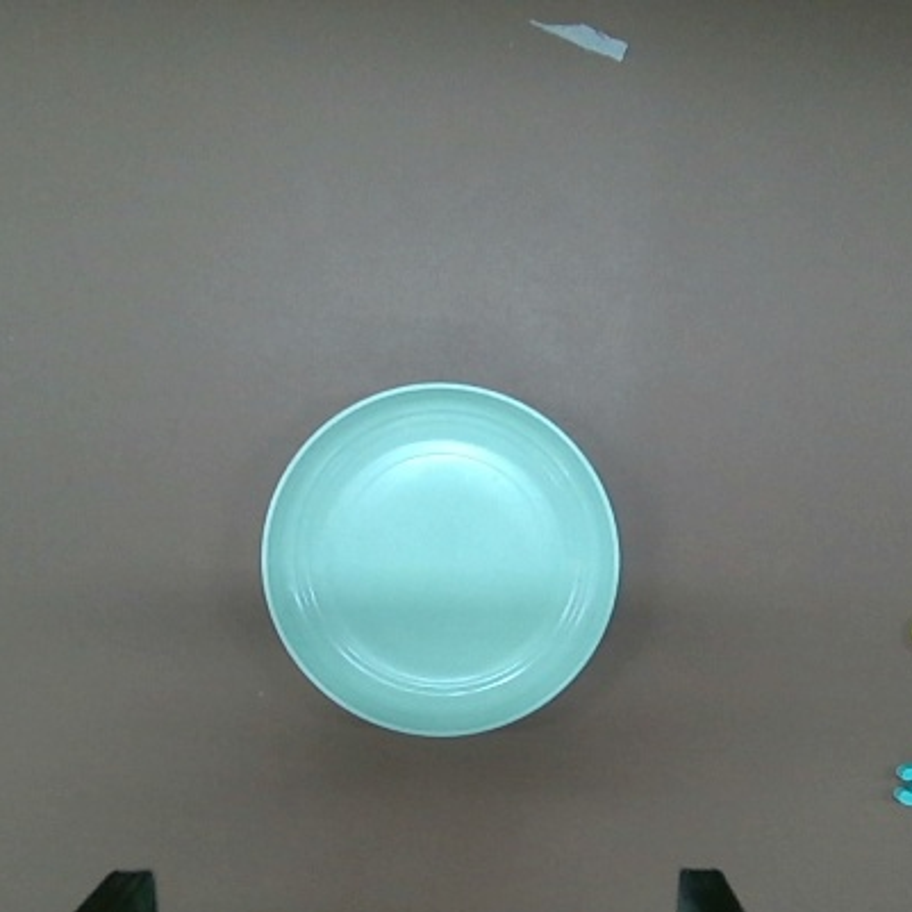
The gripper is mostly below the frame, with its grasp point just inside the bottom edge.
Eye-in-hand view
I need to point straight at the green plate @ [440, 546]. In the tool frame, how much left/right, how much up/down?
left by 1.1 cm, then up by 3.7 cm

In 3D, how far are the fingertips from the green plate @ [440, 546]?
~34.9 cm

